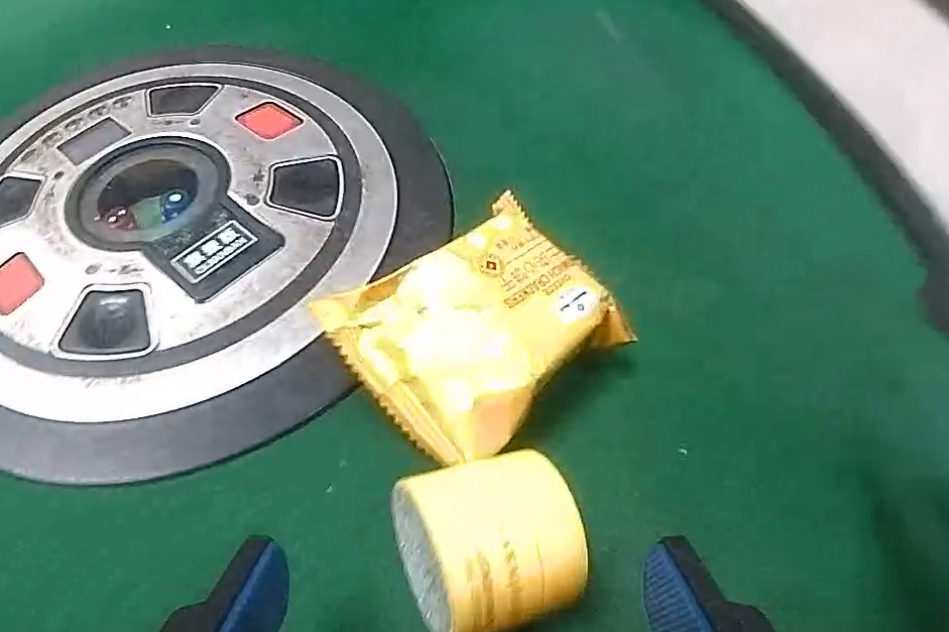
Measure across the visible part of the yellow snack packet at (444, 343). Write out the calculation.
Real size ≈ 6.9 cm
Edge pixels: (377, 399), (560, 248)
Apparent size = √((560 − 377)² + (399 − 248)²) = 237 px
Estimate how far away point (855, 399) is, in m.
0.22
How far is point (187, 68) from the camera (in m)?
0.25
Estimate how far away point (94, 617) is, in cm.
13.1
